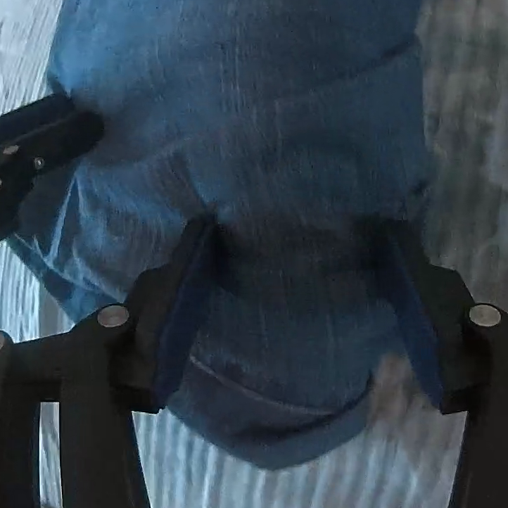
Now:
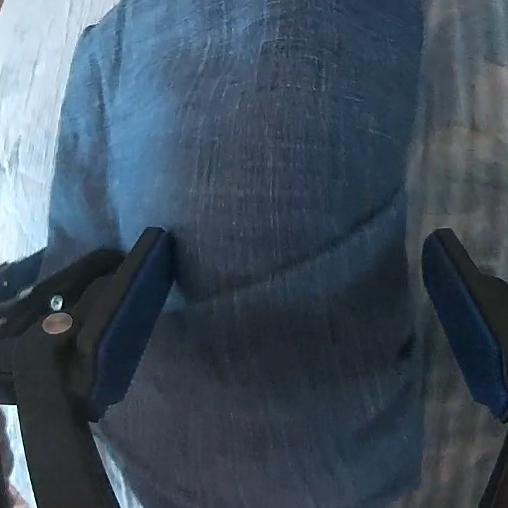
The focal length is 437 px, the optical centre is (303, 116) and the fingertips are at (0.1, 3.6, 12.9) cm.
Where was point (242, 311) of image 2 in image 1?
[282, 119]
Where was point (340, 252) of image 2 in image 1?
[373, 75]
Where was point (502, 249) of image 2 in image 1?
[499, 106]
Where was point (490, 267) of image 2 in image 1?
[488, 123]
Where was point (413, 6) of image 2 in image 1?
out of view
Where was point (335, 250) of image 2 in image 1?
[369, 72]
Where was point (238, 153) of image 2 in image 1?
out of view
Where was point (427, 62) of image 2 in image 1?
out of view
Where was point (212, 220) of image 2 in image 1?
[253, 33]
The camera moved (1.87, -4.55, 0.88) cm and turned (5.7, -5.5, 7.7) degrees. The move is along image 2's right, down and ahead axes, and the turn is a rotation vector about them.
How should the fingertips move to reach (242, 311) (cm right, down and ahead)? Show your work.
Match in image 1: (282, 119)
Lens distortion: too large to triangulate
Depth ≈ 10.7 cm
Right of the camera ≈ -1.6 cm
Down from the camera ≈ 5.2 cm
From the fingertips = (right, down, depth) − fingertips = (-1.6, 5.2, 10.7) − (0.1, 3.6, 12.9) = (-1.7, 1.6, -2.2) cm
Between the fingers? maybe
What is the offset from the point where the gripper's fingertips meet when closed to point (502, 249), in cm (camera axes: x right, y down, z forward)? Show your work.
Match in image 1: (499, 106)
Lens distortion: too large to triangulate
Depth ≈ 13.5 cm
Right of the camera ≈ 6.9 cm
Down from the camera ≈ 4.6 cm
From the fingertips = (right, down, depth) − fingertips = (6.9, 4.6, 13.5) − (0.1, 3.6, 12.9) = (6.8, 1.0, 0.6) cm
Between the fingers? no
